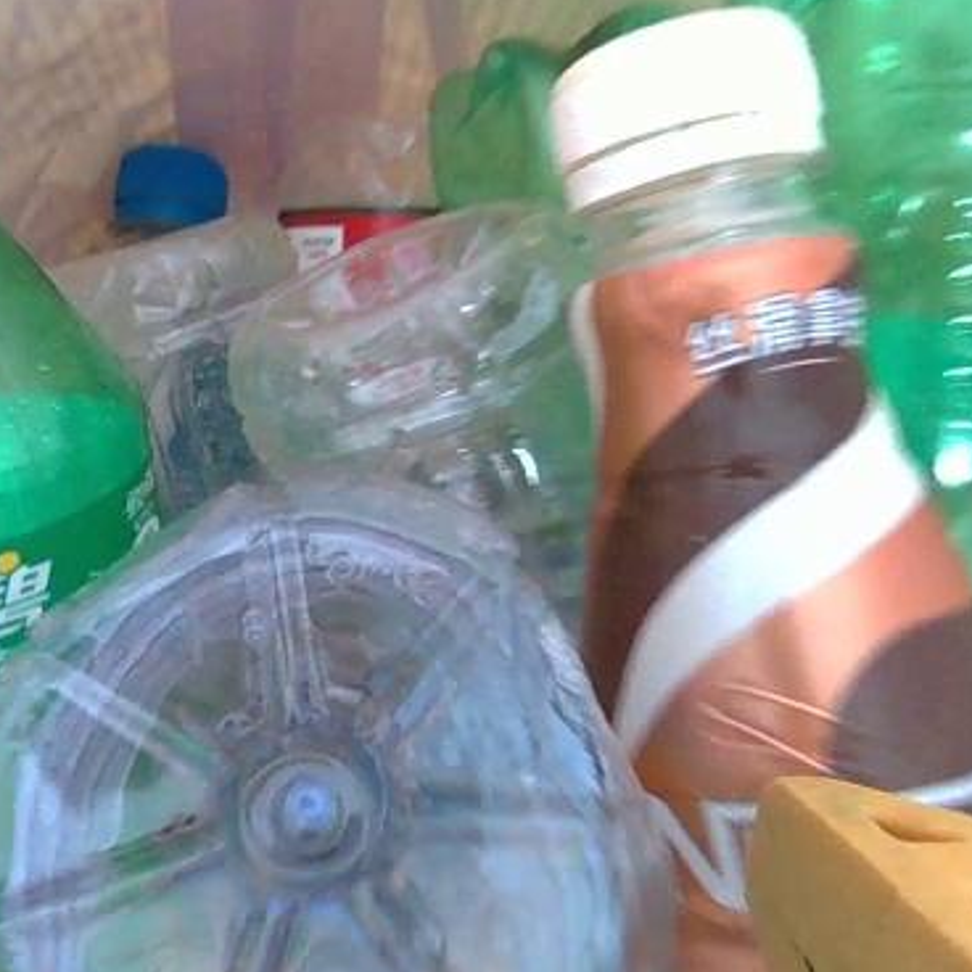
Question: If I rotate the picture 90 degrees clockwise, is the gripper above or below the brown bottle @ (783,608)?
Answer: Above.

Question: Would the brown bottle @ (783,608) have to move rightward in the picture to reach its centre?
Answer: No.

